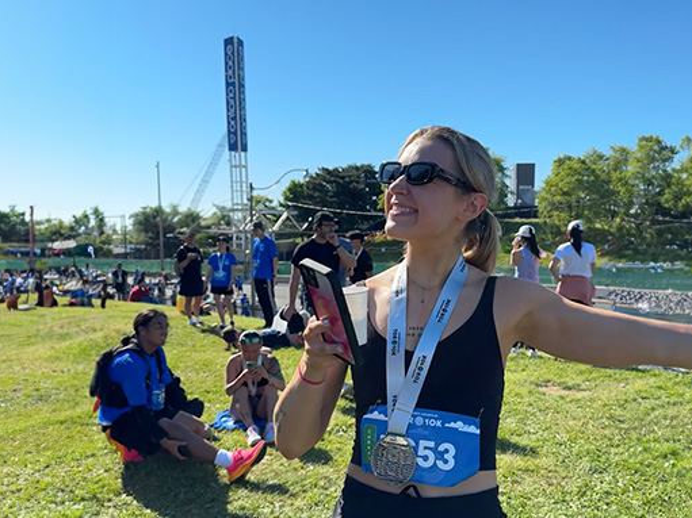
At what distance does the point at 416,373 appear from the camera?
1.65 meters

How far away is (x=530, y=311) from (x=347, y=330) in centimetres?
61

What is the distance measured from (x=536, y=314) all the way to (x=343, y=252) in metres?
5.97

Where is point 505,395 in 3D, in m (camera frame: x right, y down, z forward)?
(1.81, 1.54, 6.89)

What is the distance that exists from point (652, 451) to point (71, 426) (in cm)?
557

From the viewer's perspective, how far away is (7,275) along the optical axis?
37.6m

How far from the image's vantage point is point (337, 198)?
57602mm

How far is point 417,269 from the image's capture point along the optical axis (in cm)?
188

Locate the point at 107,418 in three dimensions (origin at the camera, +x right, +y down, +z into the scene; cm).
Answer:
(-192, 130, 527)

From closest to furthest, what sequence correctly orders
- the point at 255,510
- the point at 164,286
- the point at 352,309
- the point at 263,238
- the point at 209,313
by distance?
the point at 352,309 → the point at 255,510 → the point at 263,238 → the point at 209,313 → the point at 164,286

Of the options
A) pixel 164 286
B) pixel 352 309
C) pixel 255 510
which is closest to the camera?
pixel 352 309

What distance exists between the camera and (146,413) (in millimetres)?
5211

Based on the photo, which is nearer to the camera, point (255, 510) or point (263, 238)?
point (255, 510)

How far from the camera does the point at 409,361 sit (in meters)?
1.71

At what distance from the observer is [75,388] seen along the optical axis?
27.5 feet

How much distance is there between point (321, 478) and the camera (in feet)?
16.1

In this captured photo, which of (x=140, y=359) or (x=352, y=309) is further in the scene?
(x=140, y=359)

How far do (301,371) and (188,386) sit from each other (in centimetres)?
680

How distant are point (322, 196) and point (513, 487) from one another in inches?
2163

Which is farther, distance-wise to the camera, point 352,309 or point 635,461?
point 635,461

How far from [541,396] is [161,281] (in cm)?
2261

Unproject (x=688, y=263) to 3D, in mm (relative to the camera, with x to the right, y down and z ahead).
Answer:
(29784, 362, 51757)

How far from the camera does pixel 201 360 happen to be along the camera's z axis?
961 centimetres
